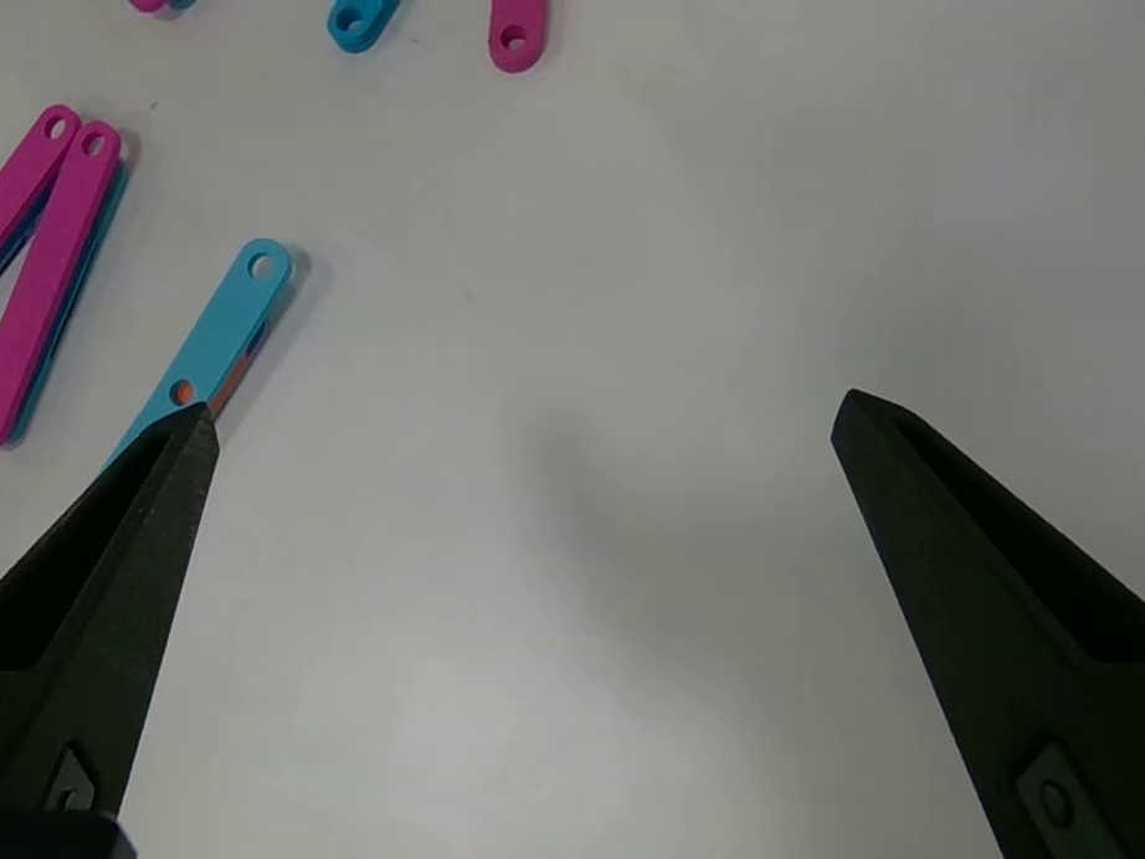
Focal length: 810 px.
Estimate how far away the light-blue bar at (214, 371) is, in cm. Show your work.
Actual size: about 2.2 cm
Edges: (180, 350), (237, 386)
Apparent size = sqrt((237 - 180)^2 + (386 - 350)^2) = 67 px
Depth = focal length * actual size / apparent size = 810 * 2.2 / 67 = 26.6 cm
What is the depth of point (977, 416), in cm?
21.9
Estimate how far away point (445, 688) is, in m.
0.242
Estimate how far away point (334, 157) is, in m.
0.284
